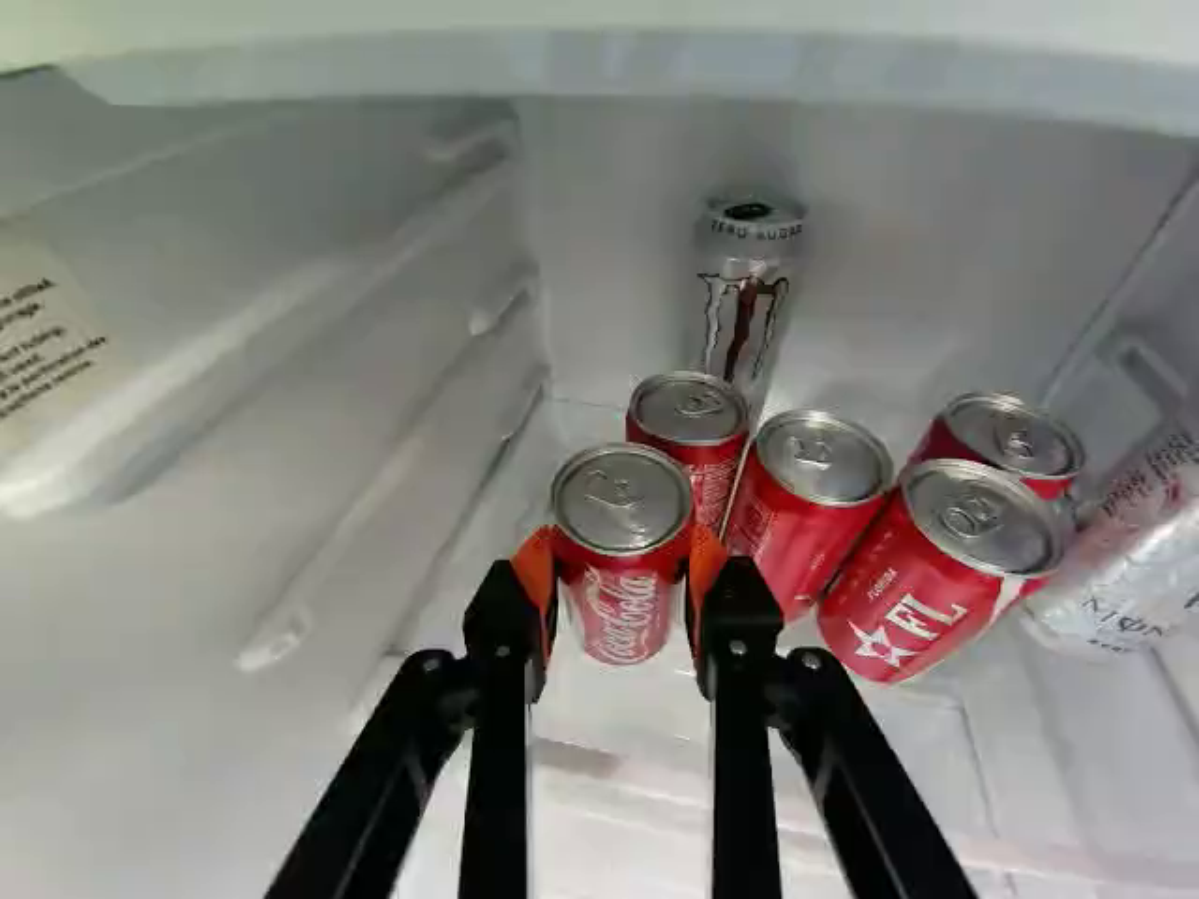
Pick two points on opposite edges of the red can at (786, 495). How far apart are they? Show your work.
Physical span ≈ 5.3 cm
Edge pixels: (744, 467), (854, 542)
Apparent span = √((854 - 744)² + (542 - 467)²) = 133 px
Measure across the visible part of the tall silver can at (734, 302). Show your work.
Physical span ≈ 5.0 cm
Edge pixels: (697, 297), (786, 309)
Apparent span = √((786 - 697)² + (309 - 297)²) = 90 px
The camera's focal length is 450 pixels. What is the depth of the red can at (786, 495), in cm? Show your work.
Depth = focal length × physical span / apparent span = 450 × 5.3 / 133 = 17.9 cm
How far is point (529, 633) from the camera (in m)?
0.129
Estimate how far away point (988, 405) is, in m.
0.204
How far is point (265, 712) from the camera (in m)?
0.159
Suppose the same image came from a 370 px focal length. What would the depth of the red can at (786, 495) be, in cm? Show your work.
Depth = focal length × physical span / apparent span = 370 × 5.3 / 133 = 14.7 cm
